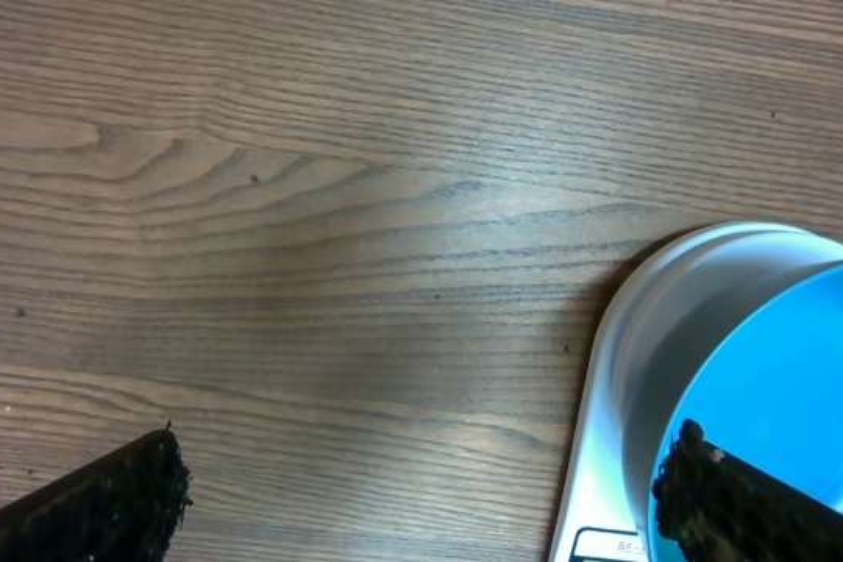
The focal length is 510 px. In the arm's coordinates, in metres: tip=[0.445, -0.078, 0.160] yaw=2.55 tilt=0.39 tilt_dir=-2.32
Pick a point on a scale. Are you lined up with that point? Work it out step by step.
Scale: at (753, 258)
Spot straight below the gripper: (411, 324)
Gap right in the picture ≈ 0.135 m
Gap up in the picture ≈ 0.037 m
Picture right, in the arm's axes = (cos(yaw), sin(yaw)) = (cos(2.55), sin(2.55)) = (-0.830, 0.558)
Picture up, in the arm's axes = (-sin(yaw), cos(yaw)) = (-0.558, -0.830)
Move = gap right × picture right + gap up × picture up = 0.135 × (-0.830, 0.558) + 0.037 × (-0.558, -0.830) = (-0.133, 0.045) m
New position = tip + move = (0.445, -0.078) + (-0.133, 0.045) = (0.312, -0.033) m
Length of the move = √((-0.133)² + 0.045²) = 0.140 m
Lined up (within 0.02 m)? 0.140 ≥ 0.02, so no
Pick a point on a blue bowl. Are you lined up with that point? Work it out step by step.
Blue bowl: at (809, 395)
Spot straight below the gripper: (411, 324)
Gap right in the picture ≈ 0.181 m
Gap up in the picture ≈ -0.026 m
Picture right, in the arm's axes = (cos(yaw), sin(yaw)) = (cos(2.55), sin(2.55)) = (-0.830, 0.558)
Picture up, in the arm's axes = (-sin(yaw), cos(yaw)) = (-0.558, -0.830)
Move = gap right × picture right + gap up × picture up = 0.181 × (-0.830, 0.558) + (-0.026) × (-0.558, -0.830) = (-0.136, 0.123) m
New position = tip + move = (0.445, -0.078) + (-0.136, 0.123) = (0.309, 0.045) m
Length of the move = √((-0.136)² + 0.123²) = 0.183 m
Lined up (within 0.02 m)? 0.183 ≥ 0.02, so no
